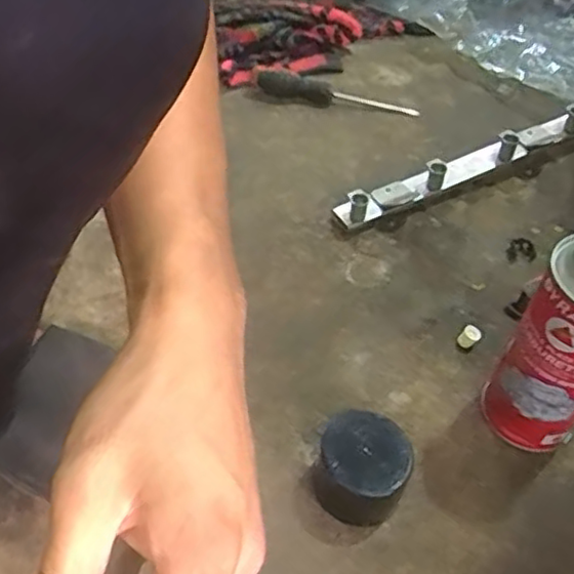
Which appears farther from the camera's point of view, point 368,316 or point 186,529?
point 368,316

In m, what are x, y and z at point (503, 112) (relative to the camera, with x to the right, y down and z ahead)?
(0.244, -0.197, 0.765)

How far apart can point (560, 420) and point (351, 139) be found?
1.251ft

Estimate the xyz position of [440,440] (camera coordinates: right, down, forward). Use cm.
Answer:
(11.1, 11.0, 50.1)

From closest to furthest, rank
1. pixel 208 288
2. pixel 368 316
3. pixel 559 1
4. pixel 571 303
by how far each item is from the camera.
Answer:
pixel 208 288 → pixel 571 303 → pixel 368 316 → pixel 559 1

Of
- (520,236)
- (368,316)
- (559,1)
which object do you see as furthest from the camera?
(559,1)

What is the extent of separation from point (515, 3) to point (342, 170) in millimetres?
381

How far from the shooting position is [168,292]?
27.2cm

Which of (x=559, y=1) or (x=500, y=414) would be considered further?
(x=559, y=1)

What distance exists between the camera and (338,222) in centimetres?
63.7

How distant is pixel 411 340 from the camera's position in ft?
1.82

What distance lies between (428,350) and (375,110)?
0.32m

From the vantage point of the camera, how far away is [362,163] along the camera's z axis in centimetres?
69.5

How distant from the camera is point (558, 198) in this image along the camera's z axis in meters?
0.67

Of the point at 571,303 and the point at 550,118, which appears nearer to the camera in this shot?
the point at 571,303

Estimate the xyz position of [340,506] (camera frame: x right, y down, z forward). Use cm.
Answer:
(3.6, 14.6, 46.1)

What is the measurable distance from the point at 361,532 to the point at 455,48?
608mm

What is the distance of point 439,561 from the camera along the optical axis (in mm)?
445

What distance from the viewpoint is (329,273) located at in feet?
1.97

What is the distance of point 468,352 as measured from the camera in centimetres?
55.1

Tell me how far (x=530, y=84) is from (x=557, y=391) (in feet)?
1.51

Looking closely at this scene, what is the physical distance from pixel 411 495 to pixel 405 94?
0.49 metres

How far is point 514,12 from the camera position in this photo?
84.2 cm
